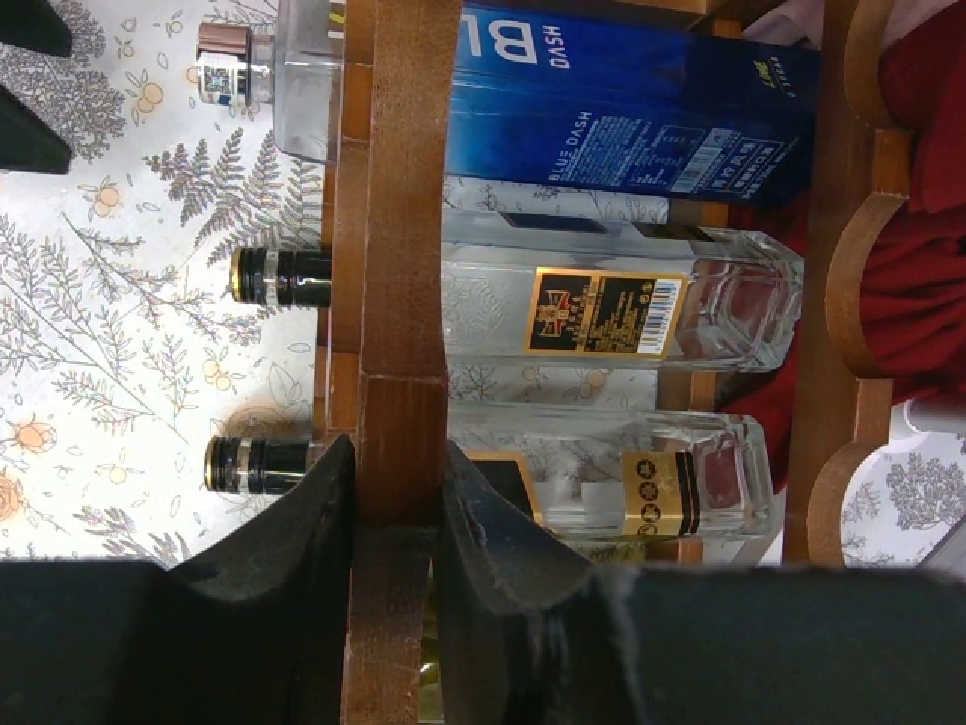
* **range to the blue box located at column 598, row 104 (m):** 0.29
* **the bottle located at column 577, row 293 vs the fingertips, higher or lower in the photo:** higher
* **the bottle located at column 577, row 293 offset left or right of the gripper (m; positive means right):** +0.08
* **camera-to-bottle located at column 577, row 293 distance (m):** 0.30
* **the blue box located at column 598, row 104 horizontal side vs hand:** right
